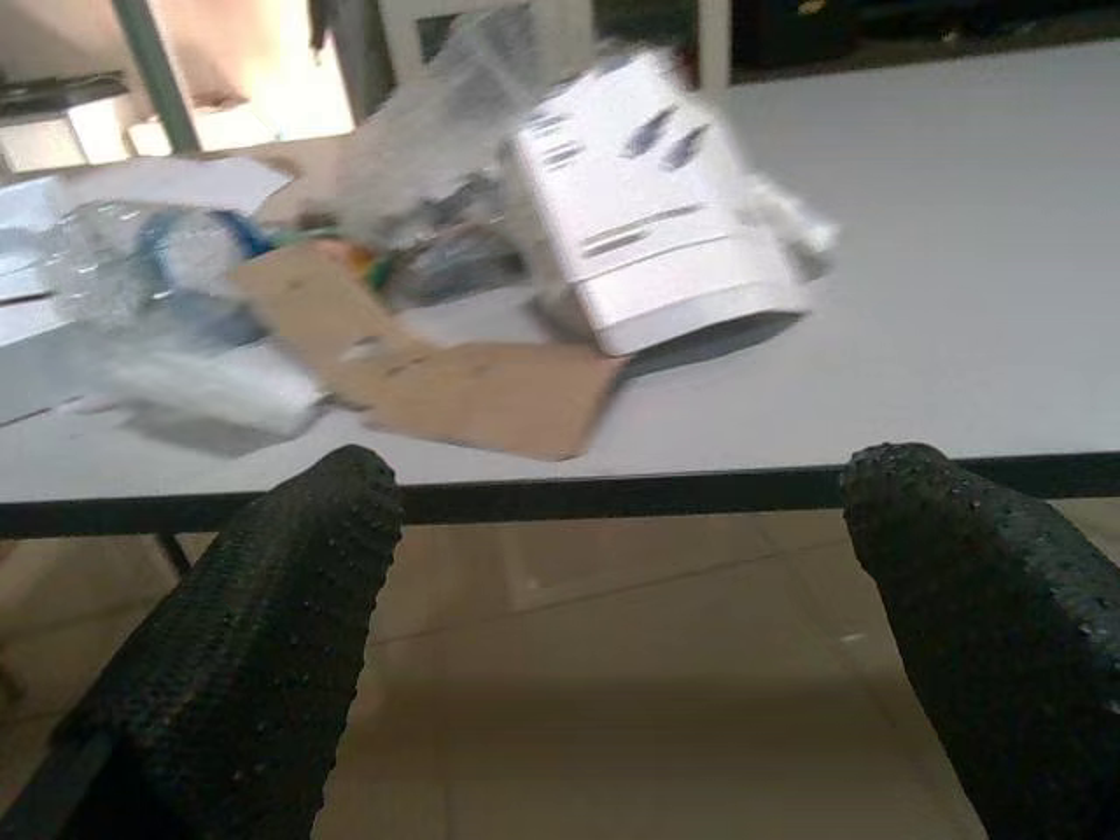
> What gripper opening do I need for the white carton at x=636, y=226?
about 3.9in
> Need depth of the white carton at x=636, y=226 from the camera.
about 10.3in
